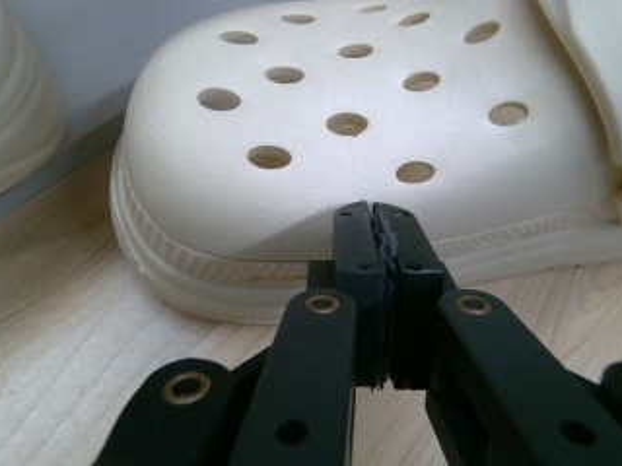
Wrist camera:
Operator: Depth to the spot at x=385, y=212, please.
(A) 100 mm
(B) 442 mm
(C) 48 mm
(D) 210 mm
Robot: A
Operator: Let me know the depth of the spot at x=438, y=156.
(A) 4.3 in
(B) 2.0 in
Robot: A
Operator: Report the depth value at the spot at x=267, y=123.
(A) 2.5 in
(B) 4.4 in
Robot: B
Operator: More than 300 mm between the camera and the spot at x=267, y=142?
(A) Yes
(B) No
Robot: B
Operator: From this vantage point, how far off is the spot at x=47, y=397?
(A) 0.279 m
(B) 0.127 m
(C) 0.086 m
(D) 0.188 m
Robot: B
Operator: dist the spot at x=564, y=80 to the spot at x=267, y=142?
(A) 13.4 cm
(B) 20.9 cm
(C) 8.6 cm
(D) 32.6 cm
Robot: C
